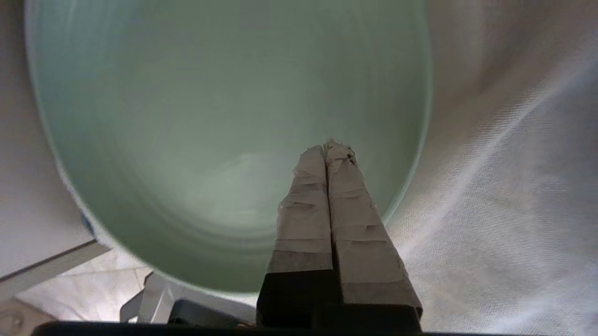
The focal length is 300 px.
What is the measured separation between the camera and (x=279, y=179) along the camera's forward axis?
17.6cm

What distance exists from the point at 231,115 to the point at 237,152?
22mm

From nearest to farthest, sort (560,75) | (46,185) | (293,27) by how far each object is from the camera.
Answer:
(560,75)
(293,27)
(46,185)

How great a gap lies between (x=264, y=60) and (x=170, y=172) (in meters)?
0.091

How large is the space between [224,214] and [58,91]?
0.121 m

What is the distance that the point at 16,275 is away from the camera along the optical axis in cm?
20.7

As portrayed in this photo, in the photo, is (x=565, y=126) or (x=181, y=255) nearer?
(x=565, y=126)

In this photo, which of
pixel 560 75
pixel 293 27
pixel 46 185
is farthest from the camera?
pixel 46 185

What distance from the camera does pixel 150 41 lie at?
0.568ft

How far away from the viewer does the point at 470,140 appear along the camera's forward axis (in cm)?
12.4

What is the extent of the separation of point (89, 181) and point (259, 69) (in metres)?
0.122

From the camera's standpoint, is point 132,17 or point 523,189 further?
point 132,17

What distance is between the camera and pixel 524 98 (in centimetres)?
11.1

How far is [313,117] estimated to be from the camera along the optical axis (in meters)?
0.164

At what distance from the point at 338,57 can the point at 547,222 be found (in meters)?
0.113

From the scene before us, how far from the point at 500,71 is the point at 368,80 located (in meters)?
0.054

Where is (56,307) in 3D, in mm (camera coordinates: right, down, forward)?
(-840, 477, 1034)

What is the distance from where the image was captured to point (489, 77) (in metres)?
0.118

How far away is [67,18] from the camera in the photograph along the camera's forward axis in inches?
6.55

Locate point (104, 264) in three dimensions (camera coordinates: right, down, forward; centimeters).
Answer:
(-60.6, 29.4, 92.9)

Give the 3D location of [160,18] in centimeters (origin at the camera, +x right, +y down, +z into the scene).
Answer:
(-7.8, -8.5, 16.8)

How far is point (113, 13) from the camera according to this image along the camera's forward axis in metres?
0.169

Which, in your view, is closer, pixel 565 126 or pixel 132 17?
pixel 565 126
